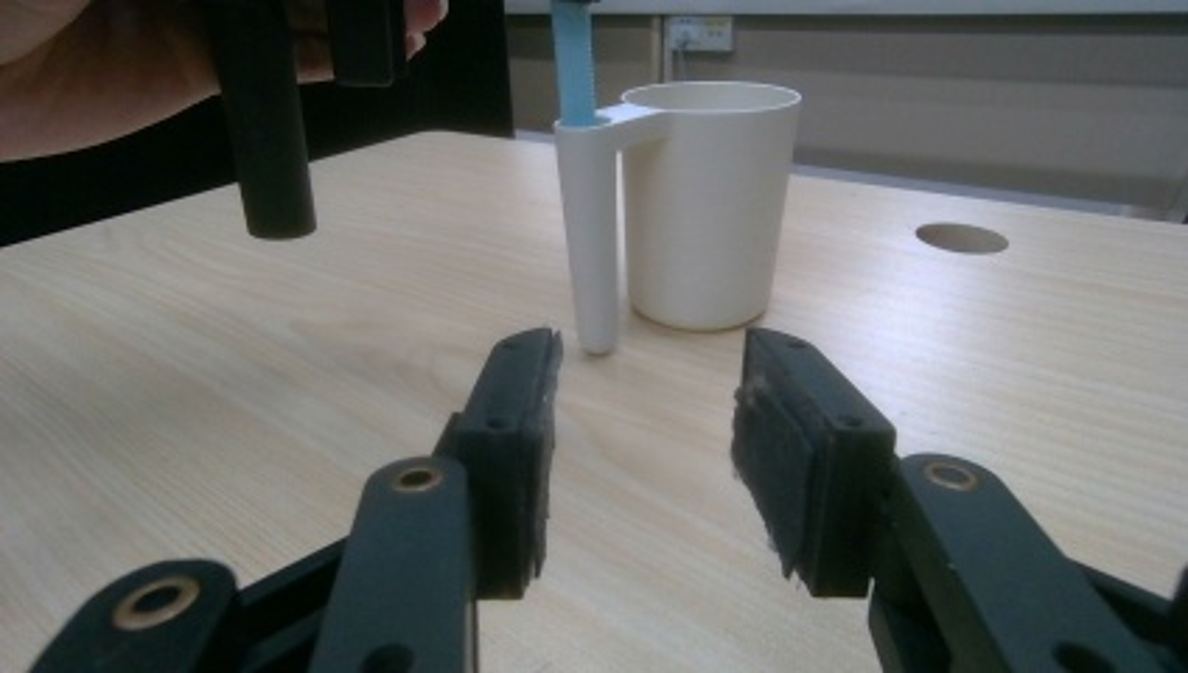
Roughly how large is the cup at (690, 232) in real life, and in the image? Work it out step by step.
True span ≈ 11.6 cm
Edge pixels: (673, 86), (702, 328)
Span in the image = √((702 − 673)² + (328 − 86)²) = 244 px
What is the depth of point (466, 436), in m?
0.07
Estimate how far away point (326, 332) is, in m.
0.30
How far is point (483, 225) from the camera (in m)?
0.41
